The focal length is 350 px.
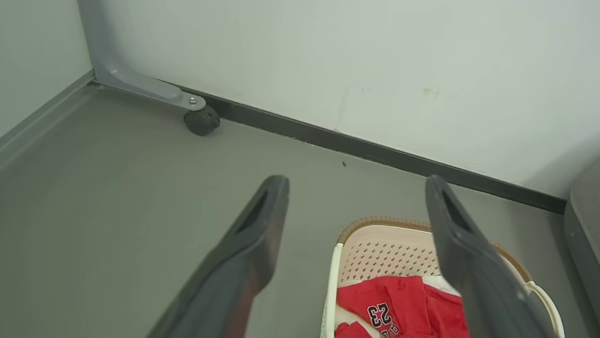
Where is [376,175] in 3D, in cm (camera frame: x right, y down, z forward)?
(16.6, 1.5, 71.4)

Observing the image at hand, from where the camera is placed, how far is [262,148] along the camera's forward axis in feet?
2.334

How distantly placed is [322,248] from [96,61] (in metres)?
0.523

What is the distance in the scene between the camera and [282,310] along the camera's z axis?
19.47 inches

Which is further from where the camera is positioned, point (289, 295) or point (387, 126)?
point (387, 126)

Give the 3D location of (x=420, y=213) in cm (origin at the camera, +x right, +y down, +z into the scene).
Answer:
(24.5, 9.0, 65.8)

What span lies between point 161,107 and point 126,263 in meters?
0.348

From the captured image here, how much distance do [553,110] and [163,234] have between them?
0.716 m

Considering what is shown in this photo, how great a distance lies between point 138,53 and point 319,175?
16.50 inches

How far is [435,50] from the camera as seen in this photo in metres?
0.556

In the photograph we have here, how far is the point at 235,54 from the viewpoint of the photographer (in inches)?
25.66

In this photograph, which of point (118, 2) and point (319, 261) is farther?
point (118, 2)

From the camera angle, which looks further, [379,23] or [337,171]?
[337,171]

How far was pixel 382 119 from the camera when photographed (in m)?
0.670

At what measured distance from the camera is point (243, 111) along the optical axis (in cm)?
72.9

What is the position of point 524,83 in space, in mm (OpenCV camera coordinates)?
(402, -155, 552)

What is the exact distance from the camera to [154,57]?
0.694 metres

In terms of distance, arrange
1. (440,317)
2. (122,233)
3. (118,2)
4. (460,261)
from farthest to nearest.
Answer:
(118,2)
(122,233)
(440,317)
(460,261)

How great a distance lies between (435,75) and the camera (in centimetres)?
58.5

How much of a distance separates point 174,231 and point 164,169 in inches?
5.20

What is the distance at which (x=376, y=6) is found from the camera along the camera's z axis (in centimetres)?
53.5

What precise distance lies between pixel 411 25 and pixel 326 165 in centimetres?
31.4

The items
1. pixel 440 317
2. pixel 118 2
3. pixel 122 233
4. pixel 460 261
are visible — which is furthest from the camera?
pixel 118 2
